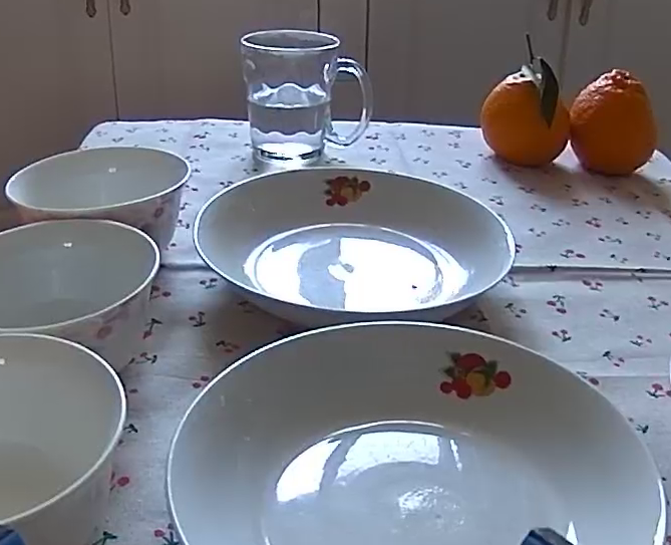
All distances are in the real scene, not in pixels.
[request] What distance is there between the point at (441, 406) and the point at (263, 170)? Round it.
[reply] I get 32 centimetres.
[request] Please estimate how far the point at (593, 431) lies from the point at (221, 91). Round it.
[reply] It comes to 116 centimetres.
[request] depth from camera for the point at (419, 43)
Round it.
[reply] Close to 132 centimetres.
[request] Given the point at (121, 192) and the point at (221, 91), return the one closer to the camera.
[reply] The point at (121, 192) is closest.
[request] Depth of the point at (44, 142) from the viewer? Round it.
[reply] About 134 centimetres from the camera.
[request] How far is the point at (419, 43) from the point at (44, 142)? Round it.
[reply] Around 72 centimetres, point to point.
